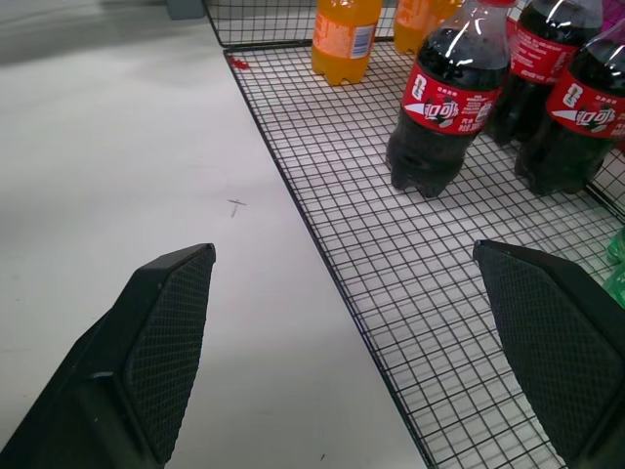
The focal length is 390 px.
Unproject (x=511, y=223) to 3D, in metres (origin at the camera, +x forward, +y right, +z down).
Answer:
(0.308, 0.161, -0.008)

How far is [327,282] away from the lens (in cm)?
25.1

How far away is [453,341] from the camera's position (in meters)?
0.236

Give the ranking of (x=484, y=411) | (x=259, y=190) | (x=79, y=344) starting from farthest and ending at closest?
(x=259, y=190), (x=484, y=411), (x=79, y=344)

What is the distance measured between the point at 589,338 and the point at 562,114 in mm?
280

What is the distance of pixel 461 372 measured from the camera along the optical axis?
22.3cm

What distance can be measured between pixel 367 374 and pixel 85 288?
6.75 inches

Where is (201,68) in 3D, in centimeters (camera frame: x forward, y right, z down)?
(39.4, -11.1, -16.8)

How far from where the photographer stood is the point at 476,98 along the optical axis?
0.250 metres

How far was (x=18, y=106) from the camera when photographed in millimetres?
323

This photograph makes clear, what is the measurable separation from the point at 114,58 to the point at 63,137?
0.423 feet

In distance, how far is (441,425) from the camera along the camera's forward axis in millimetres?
203

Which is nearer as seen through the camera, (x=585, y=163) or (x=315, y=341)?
(x=315, y=341)

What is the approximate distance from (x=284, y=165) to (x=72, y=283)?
0.173 meters

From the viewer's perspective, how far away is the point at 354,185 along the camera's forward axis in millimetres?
314

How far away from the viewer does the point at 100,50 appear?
393 mm

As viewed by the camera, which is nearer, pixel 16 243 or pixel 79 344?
pixel 79 344

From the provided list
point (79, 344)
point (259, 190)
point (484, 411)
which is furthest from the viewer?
point (259, 190)

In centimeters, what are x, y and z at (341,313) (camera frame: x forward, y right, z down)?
(23.8, 1.9, 4.9)

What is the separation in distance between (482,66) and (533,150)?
0.115 meters

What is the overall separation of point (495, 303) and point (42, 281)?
24.3cm

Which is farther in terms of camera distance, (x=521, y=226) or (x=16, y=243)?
(x=521, y=226)

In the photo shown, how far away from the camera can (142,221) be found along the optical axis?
0.263 meters
